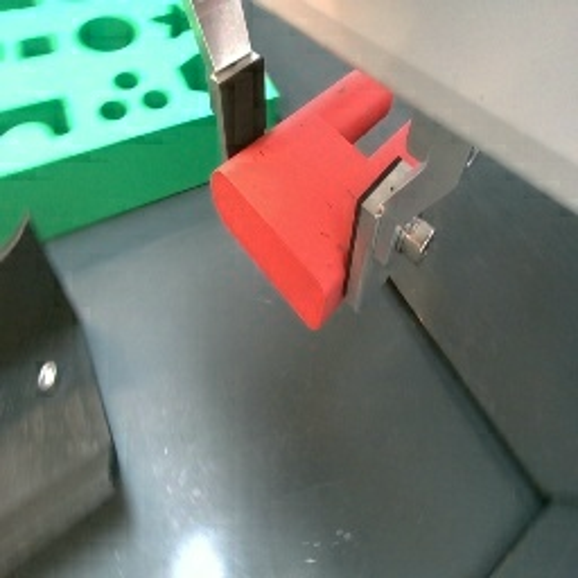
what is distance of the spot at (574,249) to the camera about 202 mm
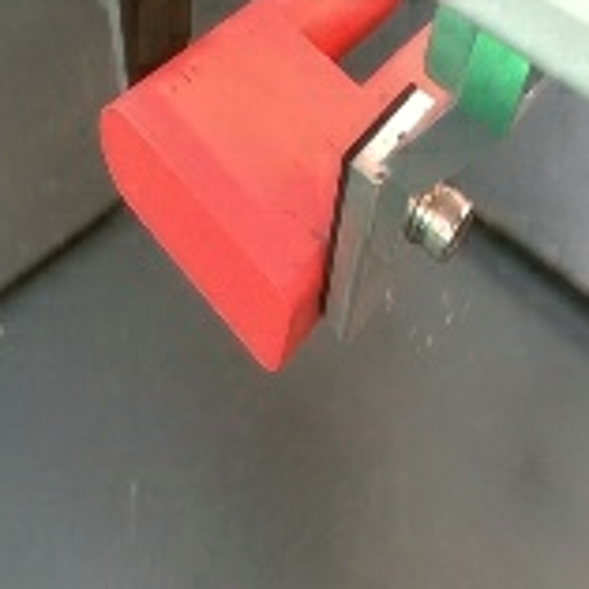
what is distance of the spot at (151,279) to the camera about 249 mm
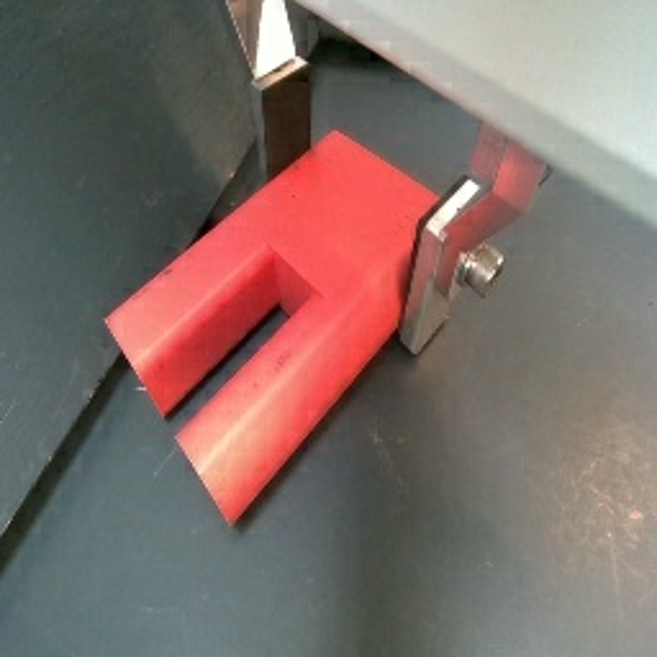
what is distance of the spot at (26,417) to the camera about 117 mm
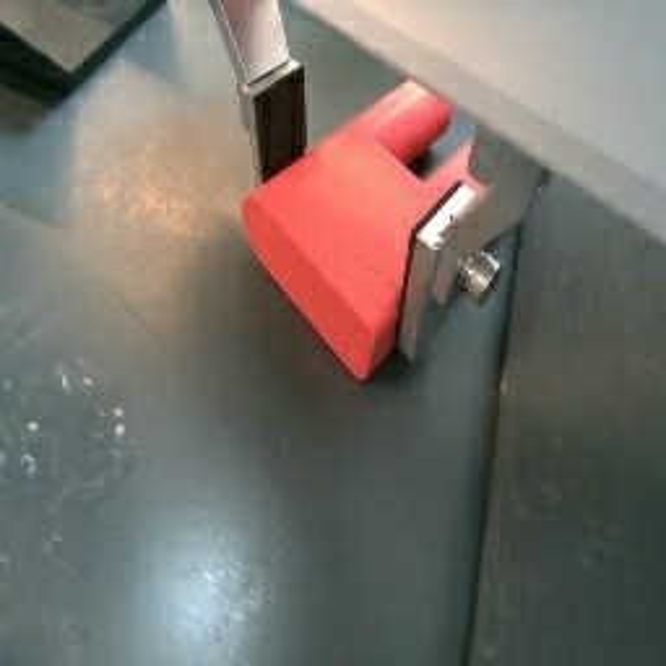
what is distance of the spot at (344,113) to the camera about 199 mm
